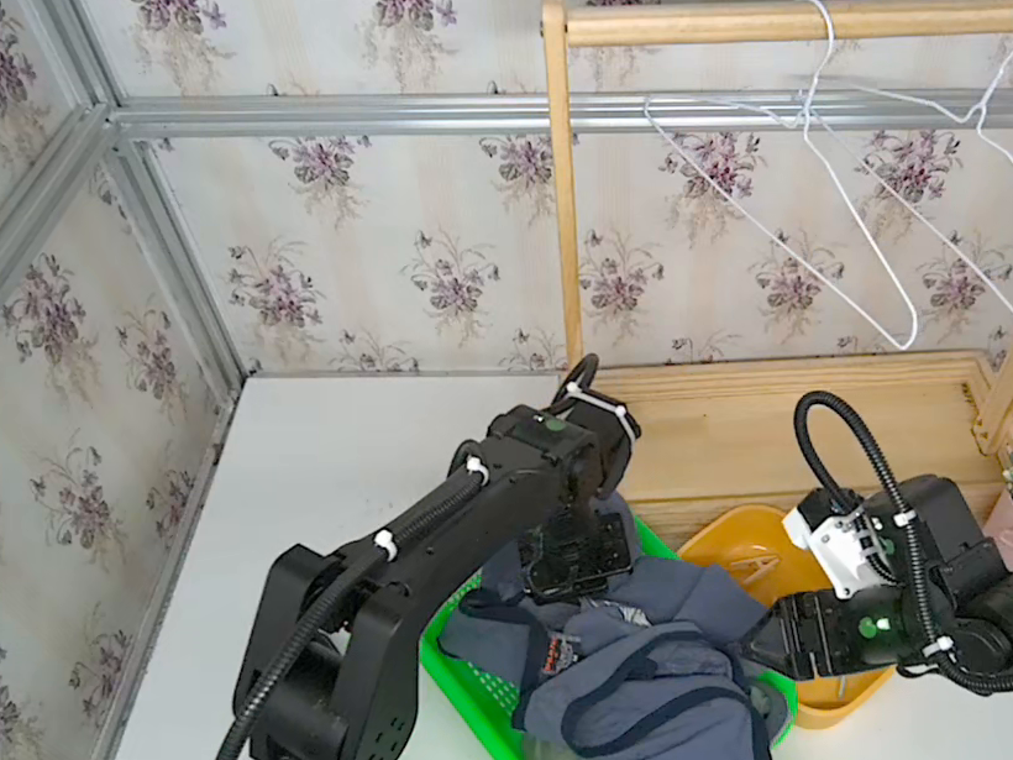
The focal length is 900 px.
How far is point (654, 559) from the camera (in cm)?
93.5
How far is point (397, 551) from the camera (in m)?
0.543
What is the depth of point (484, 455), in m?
0.651
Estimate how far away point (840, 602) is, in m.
0.694
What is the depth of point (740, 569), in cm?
102.6
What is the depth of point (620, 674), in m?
0.794
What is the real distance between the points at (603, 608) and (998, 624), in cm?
38.8
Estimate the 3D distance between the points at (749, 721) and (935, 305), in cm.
67.5
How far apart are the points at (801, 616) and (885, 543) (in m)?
0.100
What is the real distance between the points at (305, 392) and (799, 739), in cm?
80.0
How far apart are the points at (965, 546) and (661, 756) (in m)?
0.328
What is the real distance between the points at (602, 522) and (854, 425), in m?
0.305
